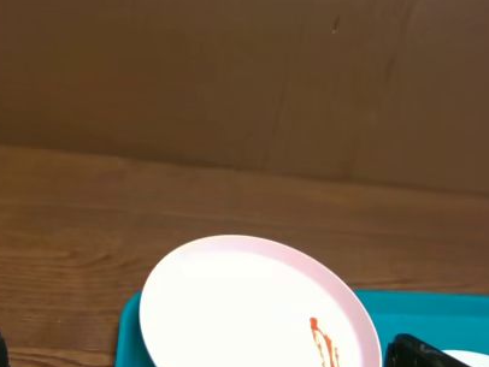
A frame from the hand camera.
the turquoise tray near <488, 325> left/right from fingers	0.280 m right
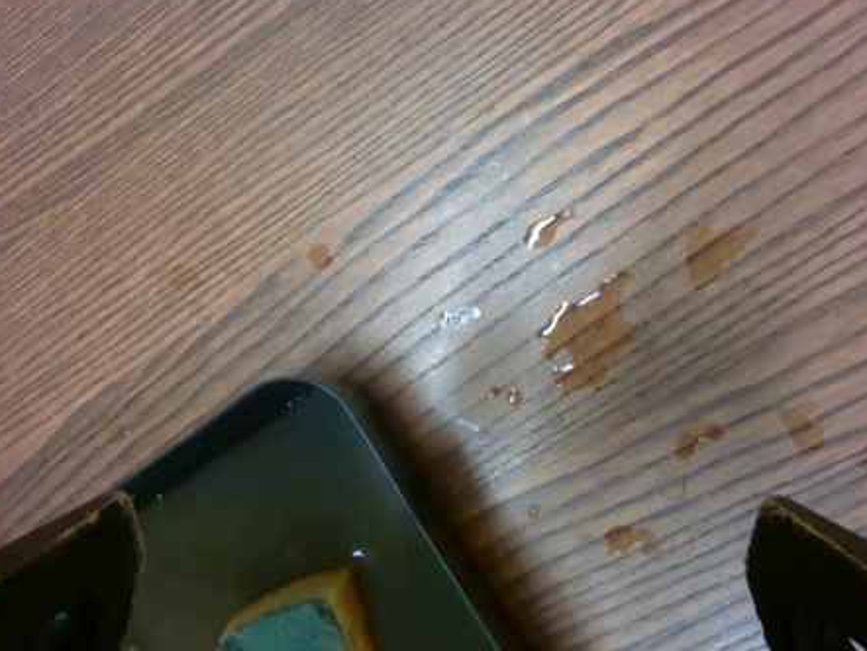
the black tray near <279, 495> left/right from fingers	0.066 m left
